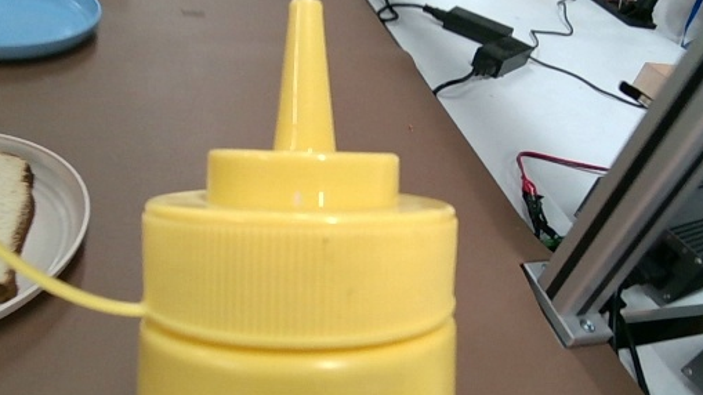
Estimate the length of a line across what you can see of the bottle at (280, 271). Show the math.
Real span ≈ 5.2 cm
Edges: (144, 270), (453, 274)
Span in the image = √((453 - 144)² + (274 - 270)²) = 309 px
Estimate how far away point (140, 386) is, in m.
0.09
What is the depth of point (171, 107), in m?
0.53
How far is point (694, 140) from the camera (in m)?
0.31
